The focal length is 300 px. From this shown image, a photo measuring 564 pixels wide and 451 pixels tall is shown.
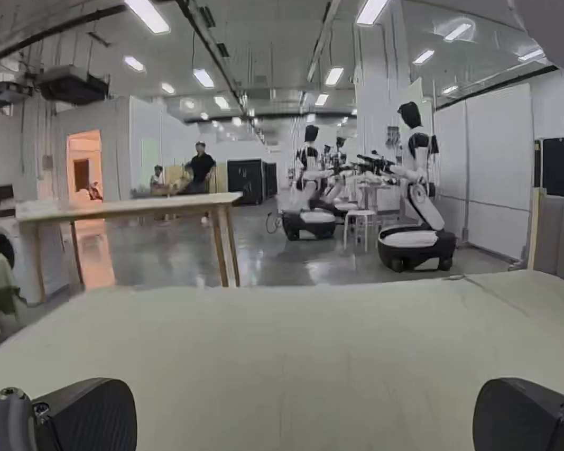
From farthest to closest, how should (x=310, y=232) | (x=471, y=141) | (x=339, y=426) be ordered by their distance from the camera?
1. (x=310, y=232)
2. (x=471, y=141)
3. (x=339, y=426)

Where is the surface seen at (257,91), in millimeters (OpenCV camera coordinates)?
(-699, -3613, 7643)

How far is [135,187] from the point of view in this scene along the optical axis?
20.937 ft

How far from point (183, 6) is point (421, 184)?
164.24 inches

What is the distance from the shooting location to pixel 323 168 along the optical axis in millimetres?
3929

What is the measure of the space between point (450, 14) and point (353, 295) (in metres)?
7.451

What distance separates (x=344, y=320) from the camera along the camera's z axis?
0.820 metres

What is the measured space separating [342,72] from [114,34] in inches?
219.95

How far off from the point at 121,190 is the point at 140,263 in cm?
379.4

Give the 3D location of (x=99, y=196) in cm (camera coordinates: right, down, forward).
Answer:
(-442.4, -71.2, 646.9)

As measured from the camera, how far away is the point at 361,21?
13.289 ft

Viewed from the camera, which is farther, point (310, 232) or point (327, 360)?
point (310, 232)

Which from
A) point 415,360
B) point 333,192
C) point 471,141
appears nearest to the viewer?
point 415,360

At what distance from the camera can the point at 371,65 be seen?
541.1 cm

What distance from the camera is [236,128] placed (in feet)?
24.441

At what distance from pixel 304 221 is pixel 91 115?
5980 mm

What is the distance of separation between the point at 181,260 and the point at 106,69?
19.389ft

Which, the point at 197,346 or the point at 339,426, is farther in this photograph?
the point at 197,346

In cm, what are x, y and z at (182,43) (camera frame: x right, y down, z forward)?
(-241.8, -430.7, 609.6)

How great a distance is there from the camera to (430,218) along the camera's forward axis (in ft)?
8.238

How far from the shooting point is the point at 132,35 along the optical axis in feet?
18.469

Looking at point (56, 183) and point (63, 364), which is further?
point (56, 183)

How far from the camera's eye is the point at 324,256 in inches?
128.22
